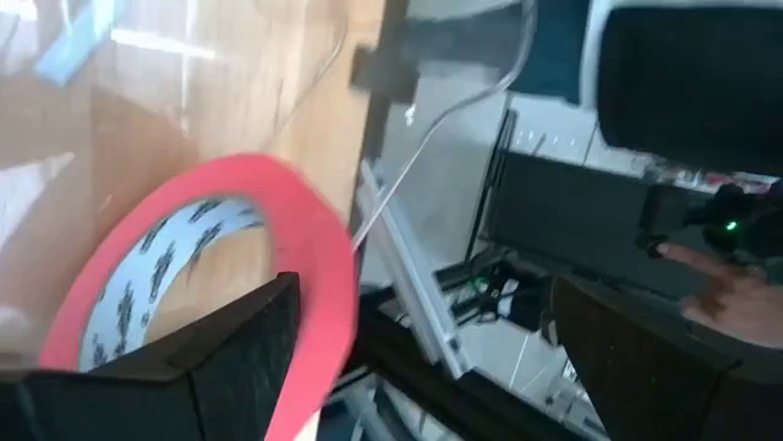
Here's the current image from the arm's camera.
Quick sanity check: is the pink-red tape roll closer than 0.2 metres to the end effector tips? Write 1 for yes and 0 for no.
1

